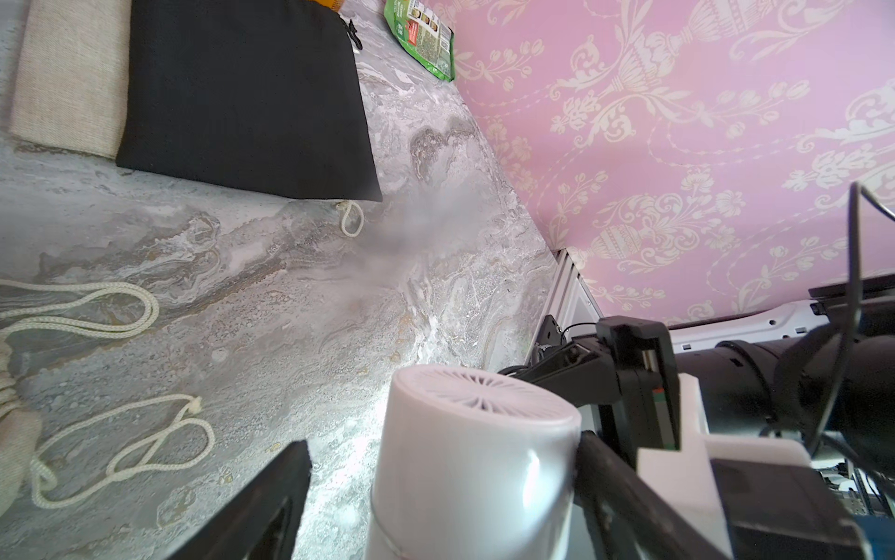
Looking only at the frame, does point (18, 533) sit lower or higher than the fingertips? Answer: Lower.
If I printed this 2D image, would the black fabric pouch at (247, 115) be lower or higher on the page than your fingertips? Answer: Higher.
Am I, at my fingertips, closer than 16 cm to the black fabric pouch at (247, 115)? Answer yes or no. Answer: No.
